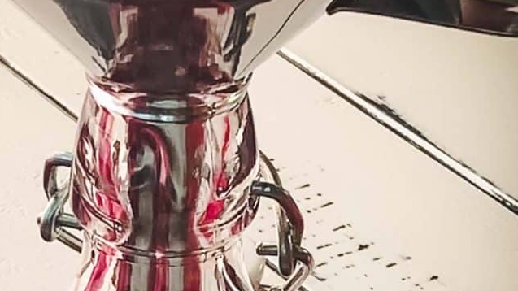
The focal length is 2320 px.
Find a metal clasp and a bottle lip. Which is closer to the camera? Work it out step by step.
Metal clasp: pixel (287, 238), depth ≈ 50.2 cm
Bottle lip: pixel (169, 102), depth ≈ 44.4 cm
Comparison: 44.4 < 50.2
Answer: bottle lip
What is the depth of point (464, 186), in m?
0.674
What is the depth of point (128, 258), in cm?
47.3
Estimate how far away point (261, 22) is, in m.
0.422
